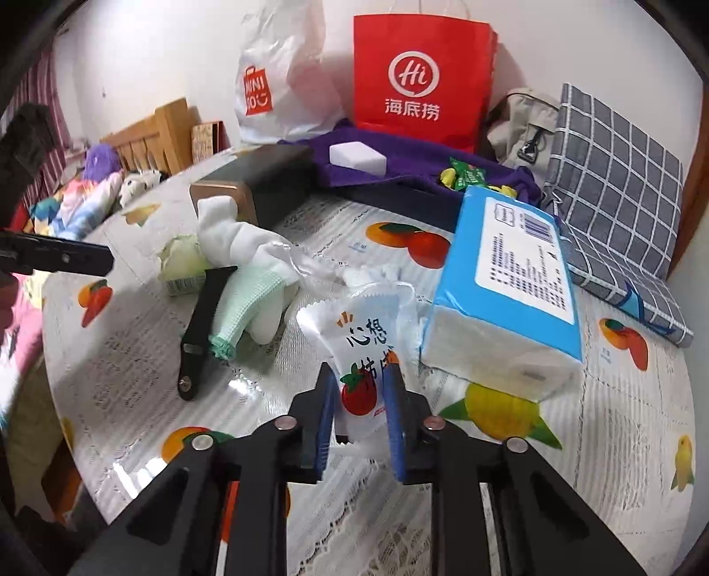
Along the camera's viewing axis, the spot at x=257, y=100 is 38 cm out.
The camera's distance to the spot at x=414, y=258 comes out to 23 cm.
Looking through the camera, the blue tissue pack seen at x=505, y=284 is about 13 cm away.
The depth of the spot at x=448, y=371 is 15 cm.
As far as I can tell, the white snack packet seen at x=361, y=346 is 11 cm from the camera.
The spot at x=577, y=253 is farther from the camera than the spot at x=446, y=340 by 8 cm.
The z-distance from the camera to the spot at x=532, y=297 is 12 cm.
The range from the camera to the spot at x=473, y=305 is 12 cm.
